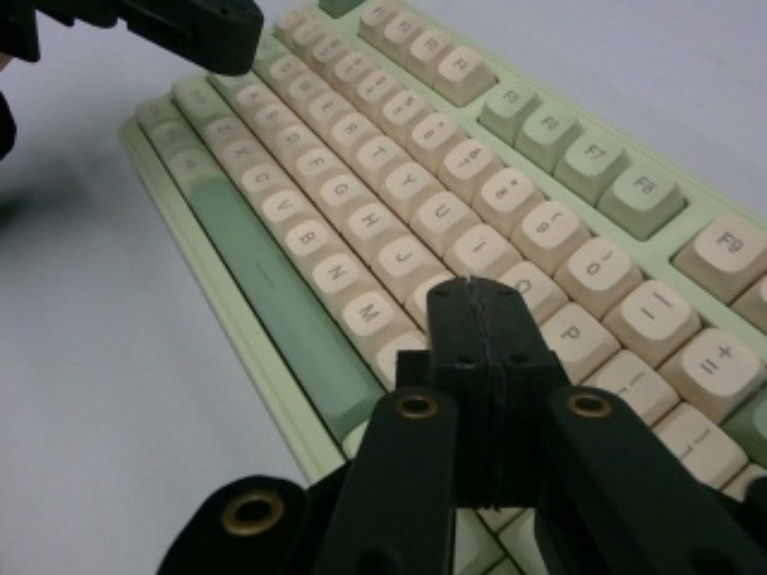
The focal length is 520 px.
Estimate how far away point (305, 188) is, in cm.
18.9
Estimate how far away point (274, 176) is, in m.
0.190
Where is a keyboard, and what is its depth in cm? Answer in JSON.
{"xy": [372, 171], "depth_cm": 18.2}
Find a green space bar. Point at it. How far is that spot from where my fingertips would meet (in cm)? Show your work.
Where the fingertips would meet: pixel (464, 317), depth ≈ 11.2 cm
Green space bar: pixel (336, 379), depth ≈ 14.4 cm
Forward = object depth - fingertip depth = 14.4 - 11.2 = 3.2 cm
Right of the fingertips ≈ -3.3 cm
Down from the fingertips ≈ 1.9 cm
Straight-line distance = sqrt(forward^2 + right^2 + down^2) = sqrt(3.2^2 + (-3.3)^2 + 1.9^2) = 5.0 cm
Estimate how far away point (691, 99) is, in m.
0.216
